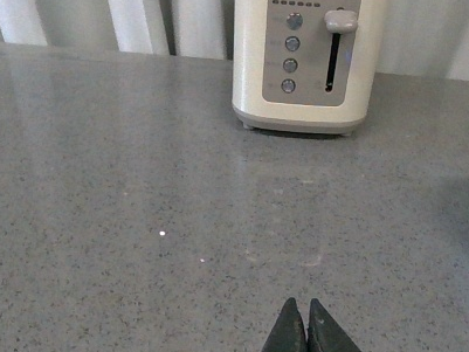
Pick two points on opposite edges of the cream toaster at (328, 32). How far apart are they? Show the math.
True size ≈ 14.4 cm
Edge pixels: (234, 27), (380, 35)
Size in the image = sqrt((380 - 234)^2 + (35 - 27)^2) = 146 px
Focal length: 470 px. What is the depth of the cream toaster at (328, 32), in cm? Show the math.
Depth = focal length * true size / size in the image = 470 * 14.4 / 146 = 46.4 cm
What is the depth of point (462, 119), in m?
0.60
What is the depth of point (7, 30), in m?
0.77
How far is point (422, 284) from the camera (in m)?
0.34
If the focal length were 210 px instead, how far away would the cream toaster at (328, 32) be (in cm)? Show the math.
Depth = focal length * true size / size in the image = 210 * 14.4 / 146 = 20.7 cm
